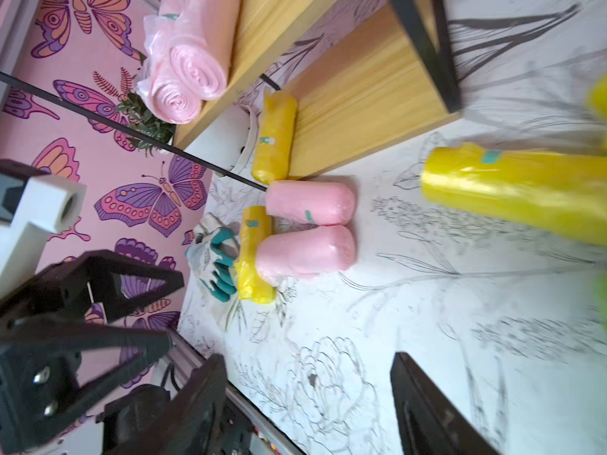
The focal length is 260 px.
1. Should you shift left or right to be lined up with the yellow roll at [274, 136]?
left
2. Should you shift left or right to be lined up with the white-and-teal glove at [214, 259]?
left
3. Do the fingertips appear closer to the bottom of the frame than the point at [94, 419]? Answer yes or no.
no
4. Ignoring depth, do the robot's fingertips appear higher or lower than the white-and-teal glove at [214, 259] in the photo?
lower
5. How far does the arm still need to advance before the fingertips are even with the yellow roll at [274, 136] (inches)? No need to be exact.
14
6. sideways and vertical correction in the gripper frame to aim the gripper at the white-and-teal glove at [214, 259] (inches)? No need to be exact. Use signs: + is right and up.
(-7, -7)
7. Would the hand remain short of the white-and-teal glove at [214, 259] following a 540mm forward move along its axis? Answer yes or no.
no
